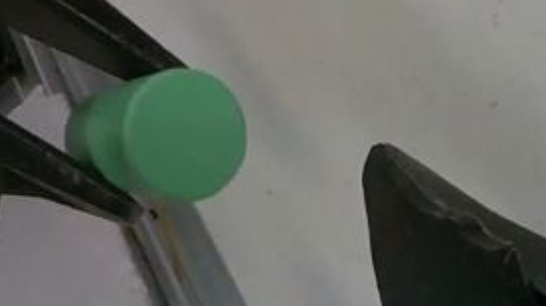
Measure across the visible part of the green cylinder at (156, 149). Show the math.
True size ≈ 2.6 cm
Edges: (156, 76), (156, 194)
Apparent size = 194 − 76 = 118 px
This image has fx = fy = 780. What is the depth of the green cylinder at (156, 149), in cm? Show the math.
Distance = focal length × true size ÷ apparent size = 780 × 2.6 ÷ 118 = 17.2 cm
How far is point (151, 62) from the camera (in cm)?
19.9
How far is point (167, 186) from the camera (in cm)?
17.0
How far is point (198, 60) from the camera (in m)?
0.381
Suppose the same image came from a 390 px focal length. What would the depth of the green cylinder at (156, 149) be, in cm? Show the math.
Distance = focal length × true size ÷ apparent size = 390 × 2.6 ÷ 118 = 8.6 cm
